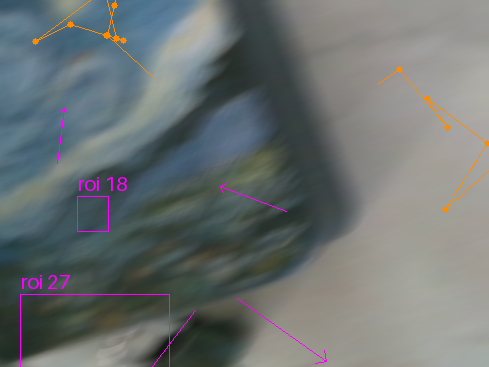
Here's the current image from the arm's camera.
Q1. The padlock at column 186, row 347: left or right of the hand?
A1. left

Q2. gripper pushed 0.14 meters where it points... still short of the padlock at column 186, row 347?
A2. No.

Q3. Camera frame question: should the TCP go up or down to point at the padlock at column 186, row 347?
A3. down

